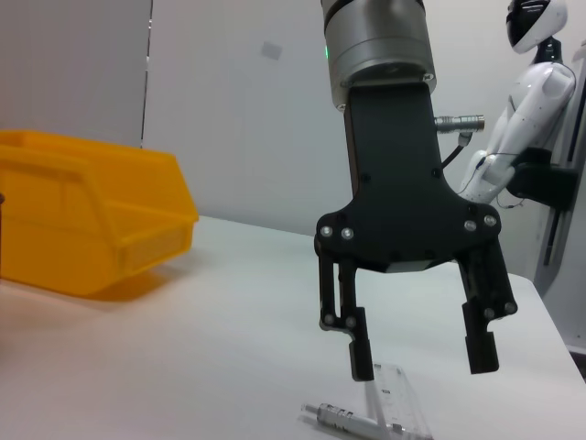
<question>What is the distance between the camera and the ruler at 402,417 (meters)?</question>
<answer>It's 0.333 meters away.</answer>
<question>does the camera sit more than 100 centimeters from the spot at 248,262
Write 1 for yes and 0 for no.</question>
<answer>0</answer>
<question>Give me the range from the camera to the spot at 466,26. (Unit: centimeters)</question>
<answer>Close to 228.2 centimeters.</answer>
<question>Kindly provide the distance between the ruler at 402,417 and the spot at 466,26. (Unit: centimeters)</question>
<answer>Roughly 225.1 centimeters in a straight line.</answer>
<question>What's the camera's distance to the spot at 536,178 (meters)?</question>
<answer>It's roughly 1.881 meters from the lens.</answer>
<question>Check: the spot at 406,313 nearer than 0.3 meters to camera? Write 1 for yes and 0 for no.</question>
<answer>0</answer>
